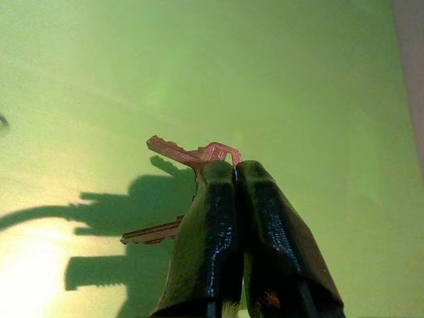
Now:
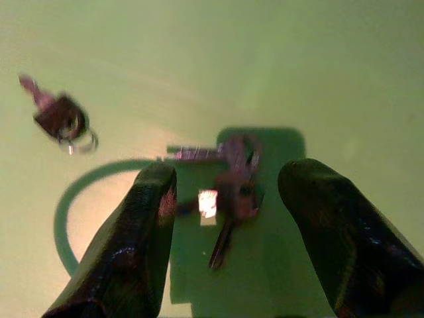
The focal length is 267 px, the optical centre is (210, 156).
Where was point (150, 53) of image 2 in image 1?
[62, 56]
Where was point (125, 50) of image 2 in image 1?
[36, 51]
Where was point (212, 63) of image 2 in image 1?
[122, 68]
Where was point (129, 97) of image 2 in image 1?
[41, 92]
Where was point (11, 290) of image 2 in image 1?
out of view
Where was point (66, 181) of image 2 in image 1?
out of view
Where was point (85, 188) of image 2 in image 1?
out of view
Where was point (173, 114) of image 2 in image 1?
[87, 109]
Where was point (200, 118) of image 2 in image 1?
[113, 113]
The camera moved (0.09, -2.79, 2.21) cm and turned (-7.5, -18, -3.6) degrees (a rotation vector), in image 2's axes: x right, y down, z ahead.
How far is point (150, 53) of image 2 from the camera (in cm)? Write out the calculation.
Match in image 1: (62, 56)
Lens distortion: small
With the camera's turn undone = (62, 56) rotated by (7.5, 18, 3.6) degrees = (160, 21)
Disparity in y = 21 - 53 = -32 px
Pixels from centre = 21 - 156 = -135 px
Depth = (focal length × move down - pixels from centre × move ahead) / disparity = (267 × (-2.79) - (-135) × 2.21) / (-32) = (-744.93 - (-298.35)) / (-32) = -446.58 / (-32) = 14.0 cm
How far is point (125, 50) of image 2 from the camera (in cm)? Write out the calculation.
Match in image 1: (36, 51)
Lens distortion: small
With the camera's turn undone = (36, 51) rotated by (7.5, 18, 3.6) degrees = (139, 18)
Disparity in y = 18 - 50 = -32 px
Pixels from centre = 18 - 156 = -138 px
Depth = (focal length × move down - pixels from centre × move ahead) / disparity = (267 × (-2.79) - (-138) × 2.21) / (-32) = (-744.93 - (-304.98)) / (-32) = -439.95 / (-32) = 13.7 cm
